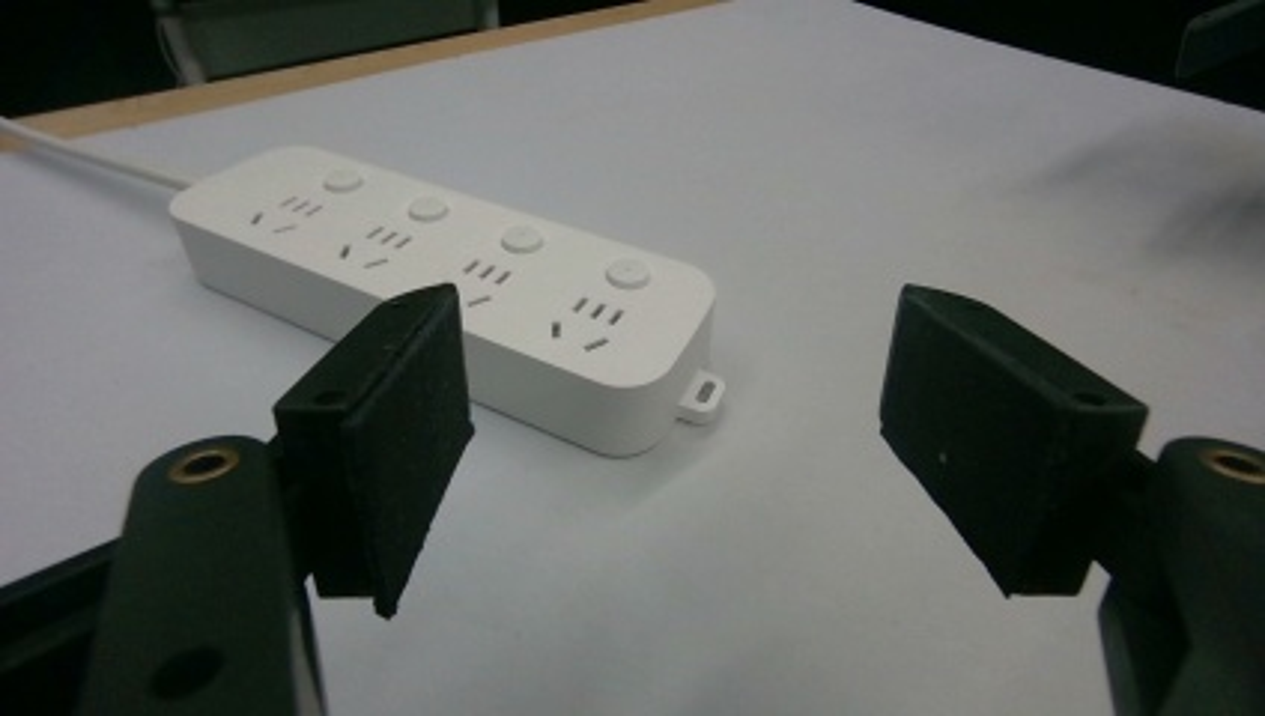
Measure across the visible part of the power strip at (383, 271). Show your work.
Actual size ≈ 21.2 cm
Opposite edges: (175, 202), (724, 385)
Apparent size = √((724 − 175)² + (385 − 202)²) = 579 px
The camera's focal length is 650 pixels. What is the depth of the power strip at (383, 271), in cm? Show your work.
Distance = focal length × actual size ÷ apparent size = 650 × 21.2 ÷ 579 = 23.8 cm
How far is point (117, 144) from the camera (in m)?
0.337
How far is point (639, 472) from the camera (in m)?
0.200
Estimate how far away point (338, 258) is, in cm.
22.0
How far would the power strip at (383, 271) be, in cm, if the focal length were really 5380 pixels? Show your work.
Distance = focal length × actual size ÷ apparent size = 5380 × 21.2 ÷ 579 = 197.0 cm
